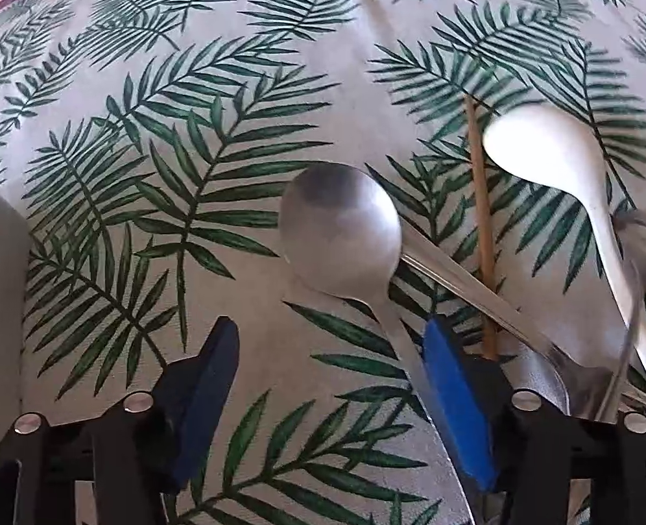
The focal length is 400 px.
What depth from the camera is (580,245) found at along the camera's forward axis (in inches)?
5.51

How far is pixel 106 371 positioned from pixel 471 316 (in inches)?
5.34

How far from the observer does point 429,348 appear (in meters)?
0.11

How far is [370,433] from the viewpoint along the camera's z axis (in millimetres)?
120

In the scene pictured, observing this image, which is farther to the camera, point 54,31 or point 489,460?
point 54,31

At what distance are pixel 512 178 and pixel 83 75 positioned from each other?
26.9 centimetres

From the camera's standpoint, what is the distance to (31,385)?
0.427 feet

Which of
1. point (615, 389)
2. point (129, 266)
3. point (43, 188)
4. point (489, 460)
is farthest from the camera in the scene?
point (43, 188)

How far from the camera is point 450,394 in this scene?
0.300 feet

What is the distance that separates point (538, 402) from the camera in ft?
0.25

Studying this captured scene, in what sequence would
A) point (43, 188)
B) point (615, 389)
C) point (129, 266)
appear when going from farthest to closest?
point (43, 188), point (129, 266), point (615, 389)

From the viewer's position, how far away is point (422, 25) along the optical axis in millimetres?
207

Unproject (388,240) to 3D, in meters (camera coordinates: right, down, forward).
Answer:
(0.023, -0.008, 0.140)

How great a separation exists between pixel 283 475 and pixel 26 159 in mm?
219

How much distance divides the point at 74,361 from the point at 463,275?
15.2cm

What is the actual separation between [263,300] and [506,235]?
9.6cm

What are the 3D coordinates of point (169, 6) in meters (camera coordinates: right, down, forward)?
(-0.120, -0.192, 0.243)

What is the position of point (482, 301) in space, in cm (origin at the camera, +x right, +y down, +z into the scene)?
(5.5, 1.4, 13.0)

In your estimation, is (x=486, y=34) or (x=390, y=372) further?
(x=486, y=34)

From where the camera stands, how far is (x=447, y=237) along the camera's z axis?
146mm

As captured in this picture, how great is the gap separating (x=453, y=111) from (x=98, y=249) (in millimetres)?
175

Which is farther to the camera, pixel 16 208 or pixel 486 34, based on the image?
pixel 486 34

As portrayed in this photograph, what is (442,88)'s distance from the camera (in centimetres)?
18.0
